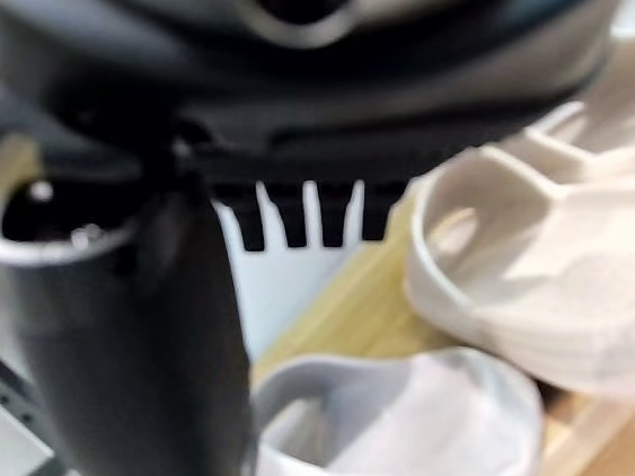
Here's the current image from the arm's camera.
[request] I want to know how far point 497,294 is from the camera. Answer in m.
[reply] 0.163
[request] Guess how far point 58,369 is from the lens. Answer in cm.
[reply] 6.0
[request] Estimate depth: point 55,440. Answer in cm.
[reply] 7.1
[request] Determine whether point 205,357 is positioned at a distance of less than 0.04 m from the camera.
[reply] no
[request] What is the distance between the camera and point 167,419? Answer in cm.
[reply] 6.9
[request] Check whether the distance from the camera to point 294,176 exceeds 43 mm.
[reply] yes
